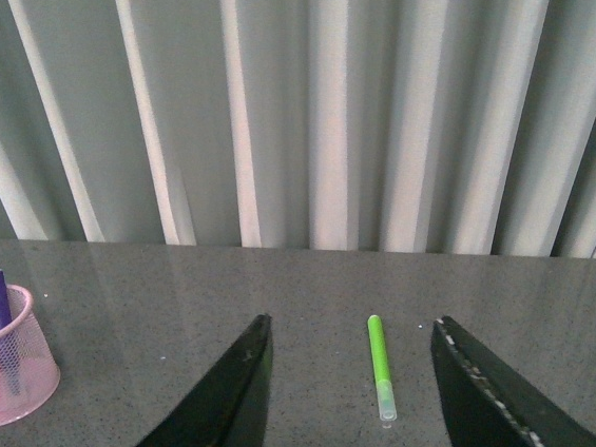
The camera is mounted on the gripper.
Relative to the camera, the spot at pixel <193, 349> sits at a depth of 18.5 in.
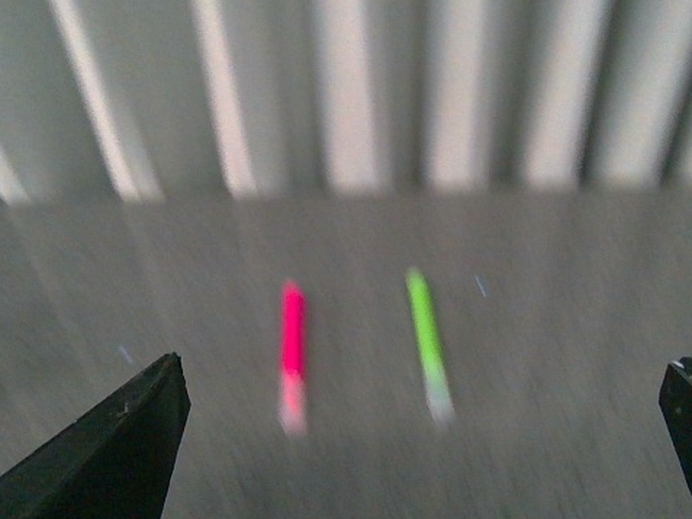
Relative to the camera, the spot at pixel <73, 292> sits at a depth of 21.1 in.
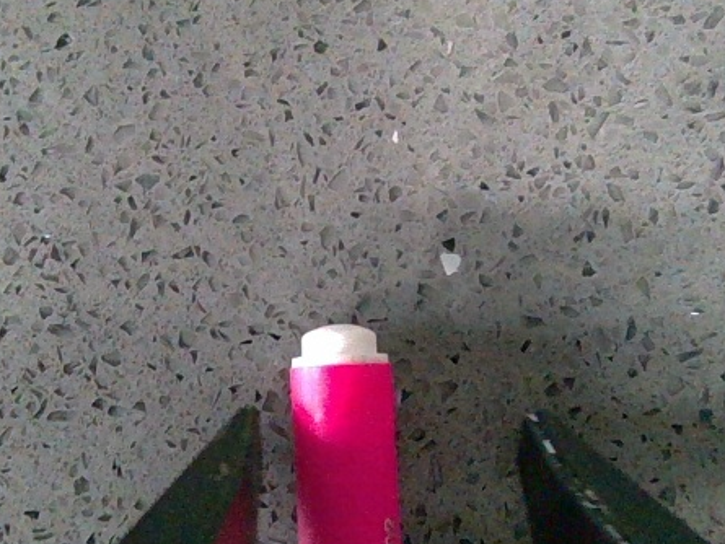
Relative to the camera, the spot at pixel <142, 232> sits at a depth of 4.4 in.
